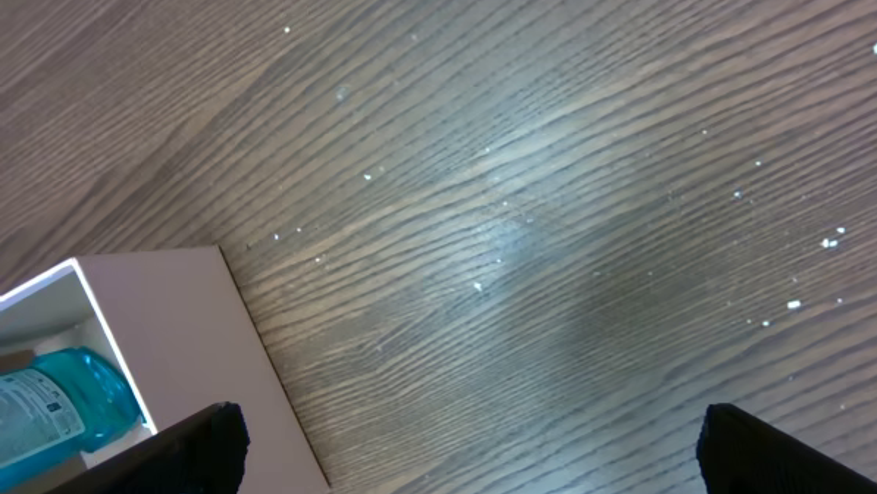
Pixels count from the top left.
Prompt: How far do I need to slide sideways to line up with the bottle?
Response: The side-to-side move that centers the gripper on the bottle is 26.2 centimetres to the left.

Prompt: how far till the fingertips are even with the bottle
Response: Counting only the direction the gripper points, the bottle is ahead of the jaw tips by 16.7 centimetres.

